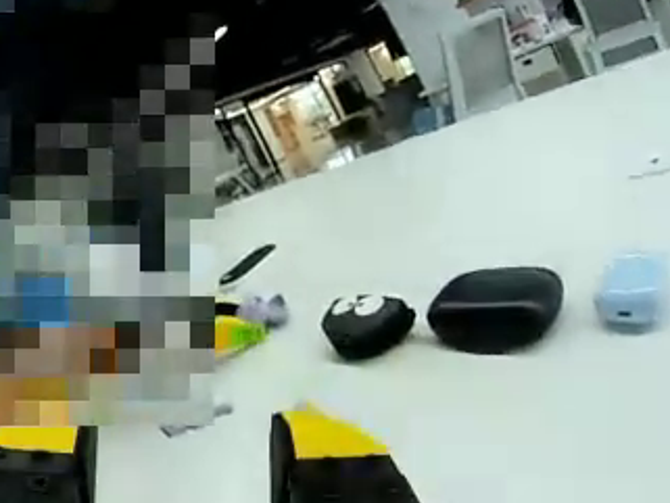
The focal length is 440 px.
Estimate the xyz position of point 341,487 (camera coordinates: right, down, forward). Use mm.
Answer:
(4, 45, 77)

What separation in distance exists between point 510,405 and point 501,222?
246 millimetres

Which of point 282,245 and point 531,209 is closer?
point 531,209

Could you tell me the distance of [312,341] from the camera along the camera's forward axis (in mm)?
363

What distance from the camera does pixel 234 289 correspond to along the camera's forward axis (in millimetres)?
583

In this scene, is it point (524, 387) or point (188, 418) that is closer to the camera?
point (524, 387)

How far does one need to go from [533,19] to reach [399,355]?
358.0 centimetres

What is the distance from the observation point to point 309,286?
487mm

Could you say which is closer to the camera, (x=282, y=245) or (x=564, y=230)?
(x=564, y=230)

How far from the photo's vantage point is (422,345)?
0.292m

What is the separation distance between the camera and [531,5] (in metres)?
3.051

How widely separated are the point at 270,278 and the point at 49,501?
0.516 meters

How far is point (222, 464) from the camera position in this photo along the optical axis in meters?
0.243

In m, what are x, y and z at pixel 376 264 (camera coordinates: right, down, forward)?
(0.045, 0.014, 0.466)

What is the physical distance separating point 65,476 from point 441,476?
164 millimetres

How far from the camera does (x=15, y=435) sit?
0.072 metres

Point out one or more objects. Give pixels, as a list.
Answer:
- table [625, 468]

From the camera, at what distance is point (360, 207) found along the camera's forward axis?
736 millimetres
